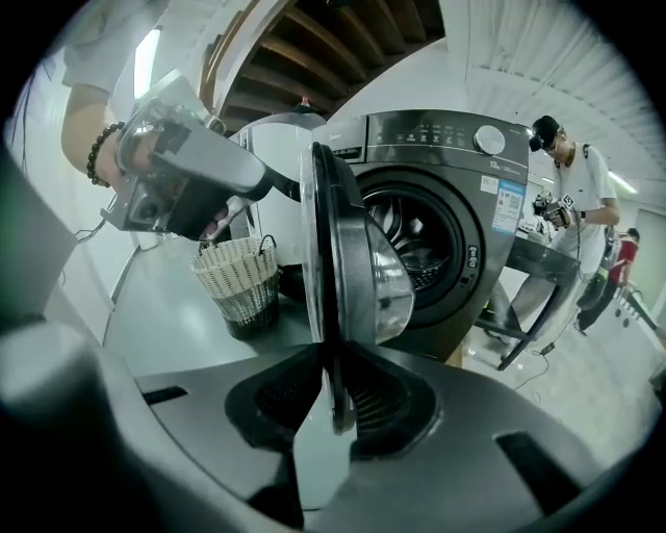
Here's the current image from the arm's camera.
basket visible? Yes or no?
yes
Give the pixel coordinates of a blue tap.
no blue tap visible
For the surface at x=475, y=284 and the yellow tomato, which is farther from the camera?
not in this picture
